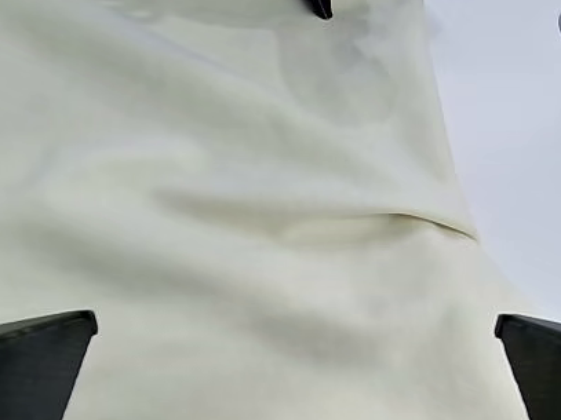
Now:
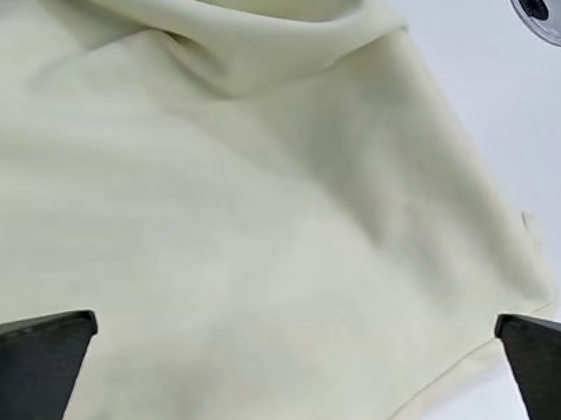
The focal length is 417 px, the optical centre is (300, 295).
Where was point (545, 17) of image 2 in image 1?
out of view
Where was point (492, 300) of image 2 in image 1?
hidden
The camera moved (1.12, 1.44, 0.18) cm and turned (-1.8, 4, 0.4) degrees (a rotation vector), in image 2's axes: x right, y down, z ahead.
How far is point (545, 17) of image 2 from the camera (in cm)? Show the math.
In image 1: out of view, so can't triangulate
Depth by eye: about 28.4 cm
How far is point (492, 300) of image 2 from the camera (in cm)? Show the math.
In image 1: hidden, so can't triangulate
Depth by eye: about 18.5 cm
